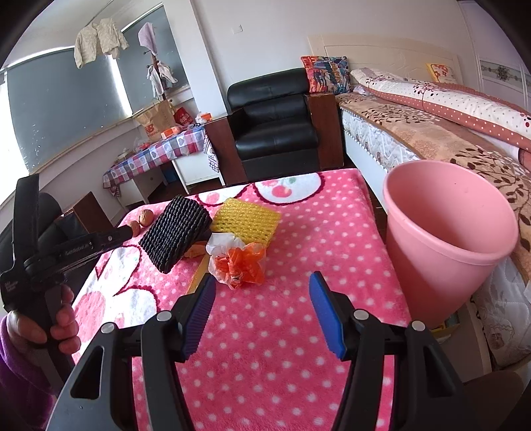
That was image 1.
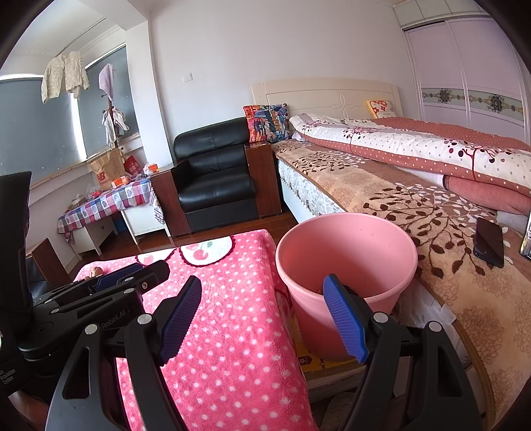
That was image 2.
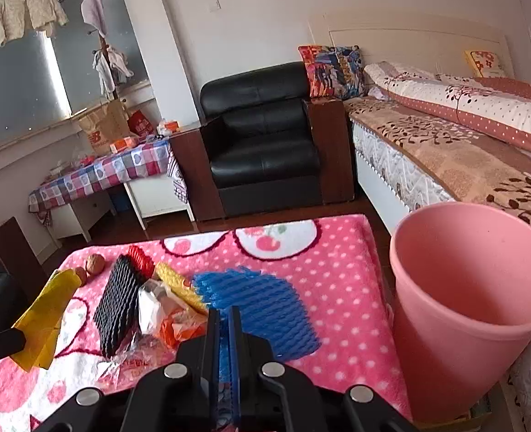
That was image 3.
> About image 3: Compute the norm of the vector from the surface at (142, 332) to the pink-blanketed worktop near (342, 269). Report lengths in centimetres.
21.5
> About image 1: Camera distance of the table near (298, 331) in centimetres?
15.8
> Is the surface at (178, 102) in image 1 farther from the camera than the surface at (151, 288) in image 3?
yes
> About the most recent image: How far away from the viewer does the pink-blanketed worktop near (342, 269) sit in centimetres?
30.2
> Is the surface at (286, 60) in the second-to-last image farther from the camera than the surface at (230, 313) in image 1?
yes
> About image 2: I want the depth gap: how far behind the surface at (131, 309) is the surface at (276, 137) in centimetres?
157.4
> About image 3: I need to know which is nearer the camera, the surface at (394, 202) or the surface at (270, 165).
surface at (394, 202)
